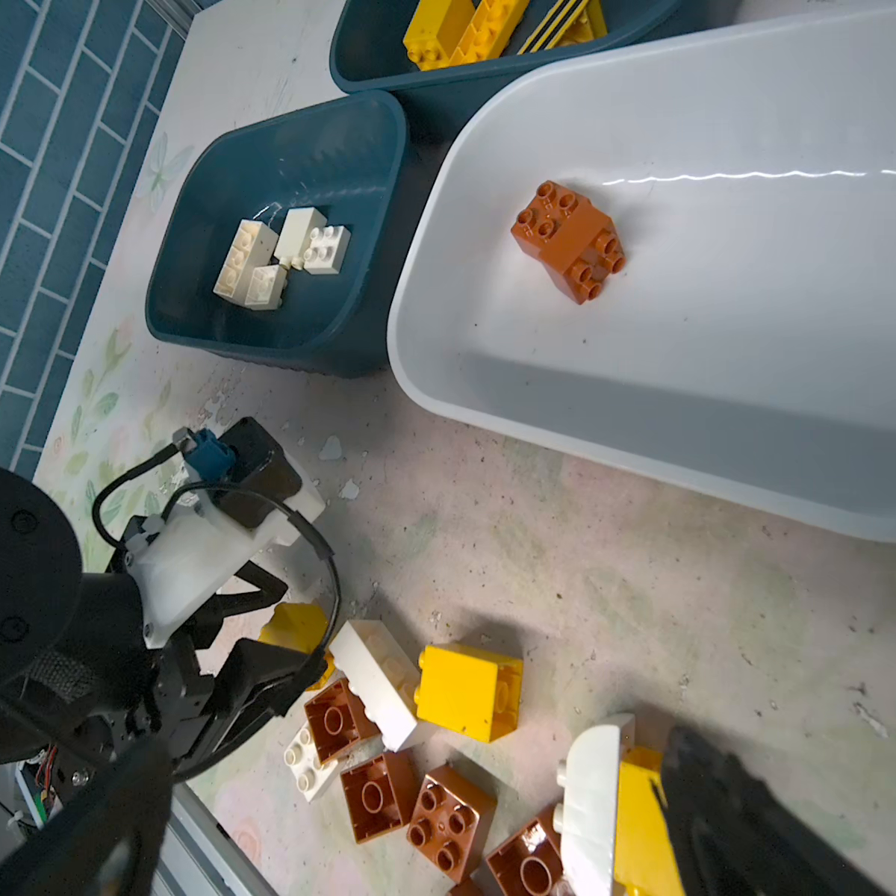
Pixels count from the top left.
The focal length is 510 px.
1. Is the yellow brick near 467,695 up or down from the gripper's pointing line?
down
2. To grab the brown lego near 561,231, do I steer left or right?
right
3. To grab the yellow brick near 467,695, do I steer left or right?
right
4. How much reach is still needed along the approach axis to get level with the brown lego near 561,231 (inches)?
8.2
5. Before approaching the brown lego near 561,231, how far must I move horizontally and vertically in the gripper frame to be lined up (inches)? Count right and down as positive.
(3.1, -2.9)
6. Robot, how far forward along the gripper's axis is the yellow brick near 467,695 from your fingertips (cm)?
9.9
